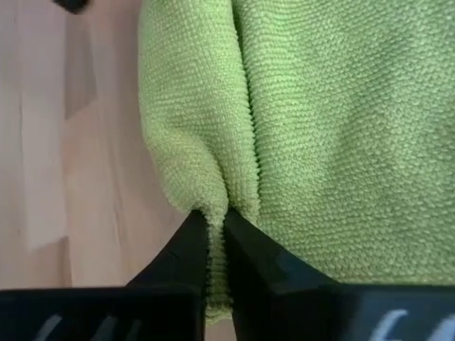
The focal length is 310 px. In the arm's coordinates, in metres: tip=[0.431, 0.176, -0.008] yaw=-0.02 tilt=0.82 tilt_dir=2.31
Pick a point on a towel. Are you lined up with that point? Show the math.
Towel: pixel (212, 220)
Going straight down, the gripper lands at: (220, 223)
Offset right in the picture ≈ 0.006 m, after correcting for the viewing angle (in raw pixels, the point is left of the landing spot)
Offset up in the picture ≈ 0.001 m
Picture right, in the arm's axes = (cos(yaw), sin(yaw)) = (cos(-0.02), sin(-0.02)) = (1.000, -0.020)
Picture up, in the arm's axes = (-sin(yaw), cos(yaw)) = (0.020, 1.000)
Move = offset right × picture right + offset up × picture up = 0.006 × (1.000, -0.020) + 0.001 × (0.020, 1.000) = (0.006, 0.001) m
Target = tip + move = (0.431, 0.176) + (0.006, 0.001) = (0.437, 0.177) m
Length of the move = √(0.006² + 0.001²) = 0.006 m
Lined up (within 0.02 m)? 0.006 < 0.02, so yes
